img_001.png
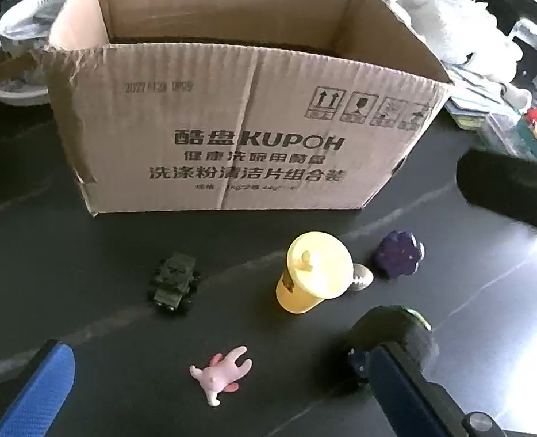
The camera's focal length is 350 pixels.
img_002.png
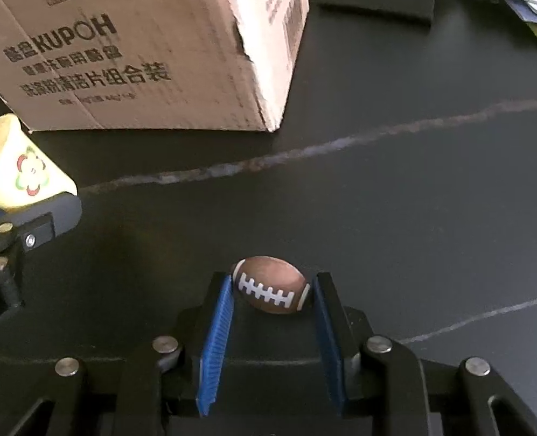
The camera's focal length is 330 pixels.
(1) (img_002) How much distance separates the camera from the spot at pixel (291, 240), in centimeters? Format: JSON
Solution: {"result_cm": 15.9}
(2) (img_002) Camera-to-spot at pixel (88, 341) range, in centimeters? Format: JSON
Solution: {"result_cm": 15.4}
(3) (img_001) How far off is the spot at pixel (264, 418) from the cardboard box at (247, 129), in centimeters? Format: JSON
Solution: {"result_cm": 18.3}
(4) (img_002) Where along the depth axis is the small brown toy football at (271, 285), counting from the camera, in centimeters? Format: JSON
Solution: {"result_cm": 11.8}
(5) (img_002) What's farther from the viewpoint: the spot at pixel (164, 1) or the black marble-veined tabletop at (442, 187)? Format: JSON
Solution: {"result": "black marble-veined tabletop at (442, 187)"}
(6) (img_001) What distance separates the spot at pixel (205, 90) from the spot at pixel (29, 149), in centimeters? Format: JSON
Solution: {"result_cm": 21.4}
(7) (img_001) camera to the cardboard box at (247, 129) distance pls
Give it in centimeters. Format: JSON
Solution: {"result_cm": 20.1}
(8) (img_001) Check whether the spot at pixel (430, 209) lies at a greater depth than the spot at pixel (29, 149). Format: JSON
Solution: {"result": true}
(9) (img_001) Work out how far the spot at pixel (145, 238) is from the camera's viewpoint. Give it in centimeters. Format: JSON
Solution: {"result_cm": 25.5}
